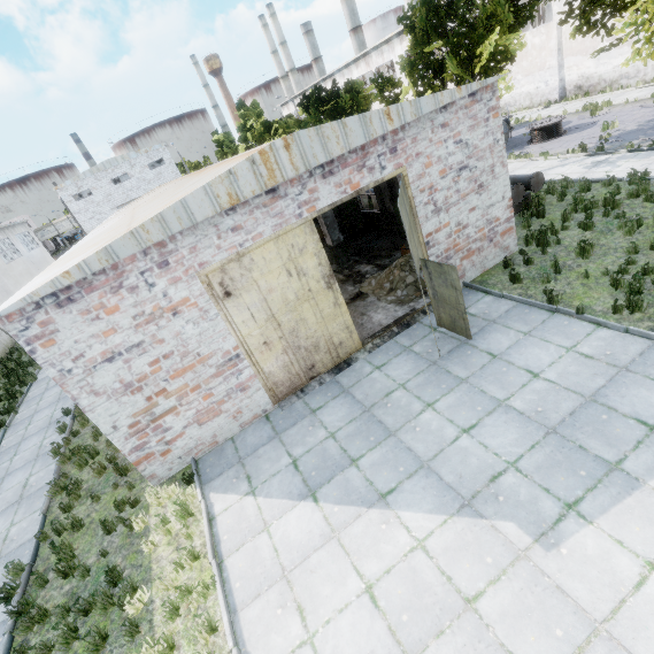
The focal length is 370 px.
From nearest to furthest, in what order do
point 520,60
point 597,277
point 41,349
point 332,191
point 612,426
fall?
point 612,426 < point 41,349 < point 332,191 < point 597,277 < point 520,60

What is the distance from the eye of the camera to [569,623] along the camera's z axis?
438 centimetres

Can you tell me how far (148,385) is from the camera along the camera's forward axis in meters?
8.10

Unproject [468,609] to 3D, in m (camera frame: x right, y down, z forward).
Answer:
(1.83, 3.66, 4.83)

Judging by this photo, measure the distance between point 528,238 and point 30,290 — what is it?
43.4 feet

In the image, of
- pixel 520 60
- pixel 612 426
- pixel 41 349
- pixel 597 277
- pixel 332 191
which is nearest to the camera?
pixel 612 426

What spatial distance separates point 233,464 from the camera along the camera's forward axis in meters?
8.56

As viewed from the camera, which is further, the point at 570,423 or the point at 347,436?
the point at 347,436

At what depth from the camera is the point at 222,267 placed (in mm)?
8002

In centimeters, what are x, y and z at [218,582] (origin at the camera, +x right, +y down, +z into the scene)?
(-180, 426, 620)

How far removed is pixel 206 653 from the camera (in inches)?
217

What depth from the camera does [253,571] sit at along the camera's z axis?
20.6 feet

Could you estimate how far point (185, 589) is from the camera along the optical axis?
6247 mm

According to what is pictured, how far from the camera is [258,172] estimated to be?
295 inches

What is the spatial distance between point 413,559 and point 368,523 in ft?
3.04

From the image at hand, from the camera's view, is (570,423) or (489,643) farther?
(570,423)

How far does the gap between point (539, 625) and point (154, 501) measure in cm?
737

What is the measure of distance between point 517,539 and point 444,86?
19590 mm

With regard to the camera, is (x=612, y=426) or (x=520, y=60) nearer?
(x=612, y=426)

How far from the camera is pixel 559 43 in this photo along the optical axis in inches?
1033

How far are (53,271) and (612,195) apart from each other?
1598 cm

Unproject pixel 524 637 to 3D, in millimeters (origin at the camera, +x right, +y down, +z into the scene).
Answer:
(2342, 3670, 4422)

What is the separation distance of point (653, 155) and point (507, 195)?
328 inches
